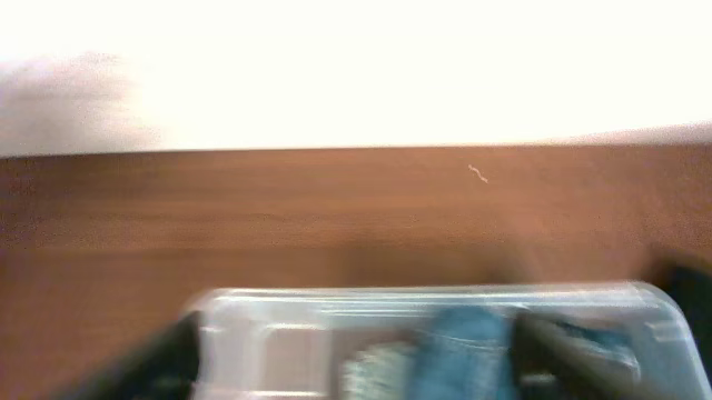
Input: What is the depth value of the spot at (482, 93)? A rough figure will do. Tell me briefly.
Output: The camera is separated from the spot at (482, 93) by 43cm.
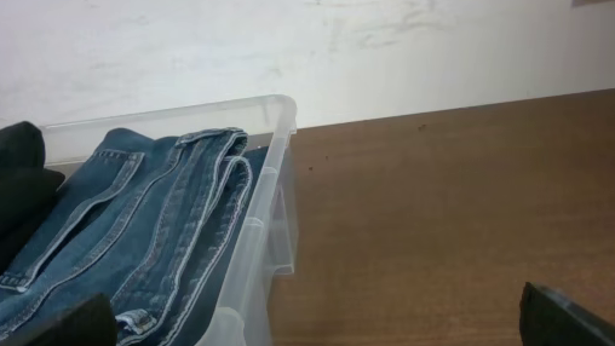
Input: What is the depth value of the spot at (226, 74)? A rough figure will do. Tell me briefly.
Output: The camera is separated from the spot at (226, 74) by 59cm.
